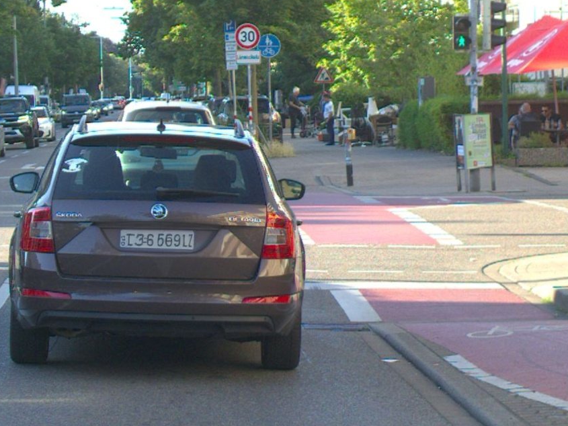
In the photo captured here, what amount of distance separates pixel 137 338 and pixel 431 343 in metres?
3.59

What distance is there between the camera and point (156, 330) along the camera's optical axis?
40.5 ft

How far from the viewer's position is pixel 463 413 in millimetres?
12074

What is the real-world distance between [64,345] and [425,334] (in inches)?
153

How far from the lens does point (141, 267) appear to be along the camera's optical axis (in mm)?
12456

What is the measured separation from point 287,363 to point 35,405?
6.16 feet

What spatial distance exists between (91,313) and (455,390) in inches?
87.7

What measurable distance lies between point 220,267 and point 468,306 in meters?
6.32

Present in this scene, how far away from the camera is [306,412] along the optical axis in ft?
38.9

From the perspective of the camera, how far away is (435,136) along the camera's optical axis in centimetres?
5847

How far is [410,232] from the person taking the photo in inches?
1027

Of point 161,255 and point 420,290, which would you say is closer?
point 161,255

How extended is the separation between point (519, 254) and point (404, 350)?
7.91 m

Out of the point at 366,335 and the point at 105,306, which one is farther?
the point at 366,335

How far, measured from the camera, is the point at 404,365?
47.4 feet

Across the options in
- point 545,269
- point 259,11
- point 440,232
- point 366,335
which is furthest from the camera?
point 259,11

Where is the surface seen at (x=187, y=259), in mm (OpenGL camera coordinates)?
(-523, -252, -12462)

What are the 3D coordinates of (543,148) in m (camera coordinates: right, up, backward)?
(5.19, 1.28, -46.33)

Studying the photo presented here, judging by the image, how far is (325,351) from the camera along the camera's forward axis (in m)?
15.3

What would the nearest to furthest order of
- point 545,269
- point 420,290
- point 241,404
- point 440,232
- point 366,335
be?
point 241,404, point 366,335, point 420,290, point 545,269, point 440,232

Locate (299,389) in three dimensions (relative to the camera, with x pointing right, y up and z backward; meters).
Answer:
(0.09, -0.98, -12.98)

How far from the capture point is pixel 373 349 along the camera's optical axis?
1552cm
